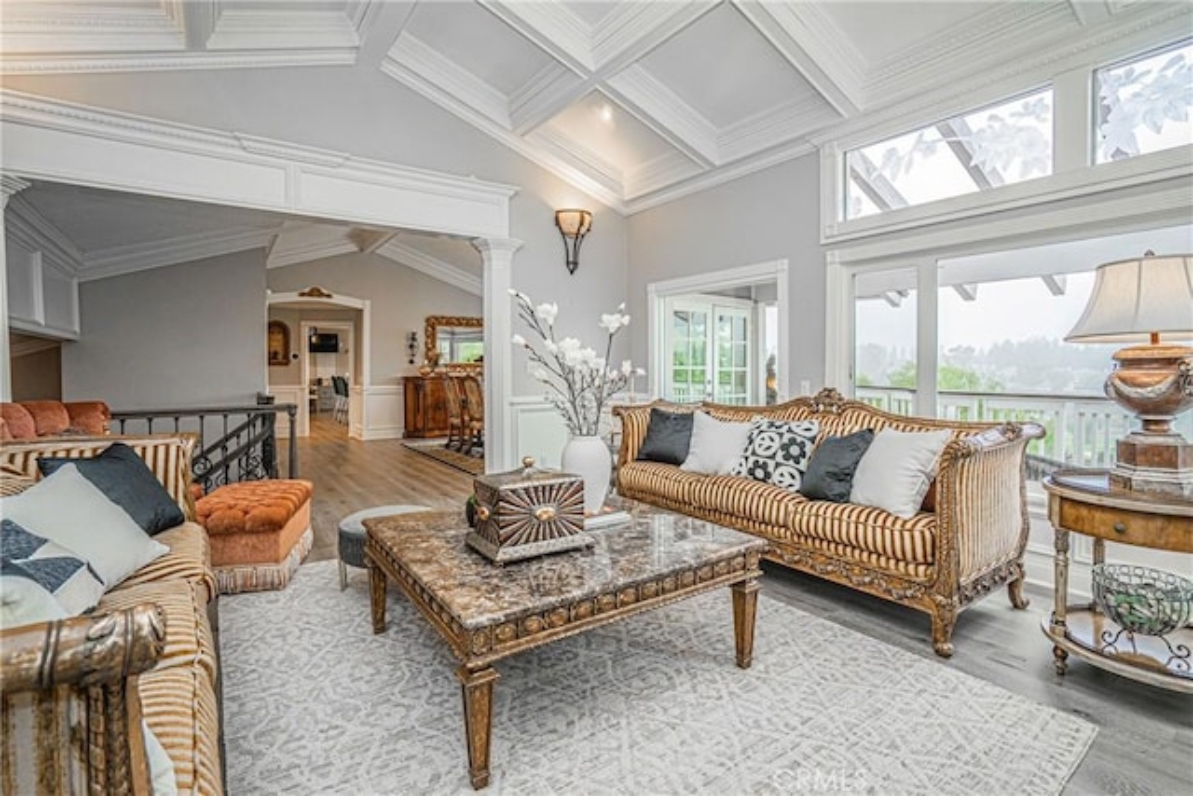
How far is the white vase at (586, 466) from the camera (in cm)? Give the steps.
Edges: (587, 435), (587, 515)
Physical span ≈ 34.1 cm
Apparent span = 515 - 435 = 80 px
Focal length ≈ 580 px
Depth = focal length · physical span / apparent span = 580 · 34.1 / 80 = 247.2 cm
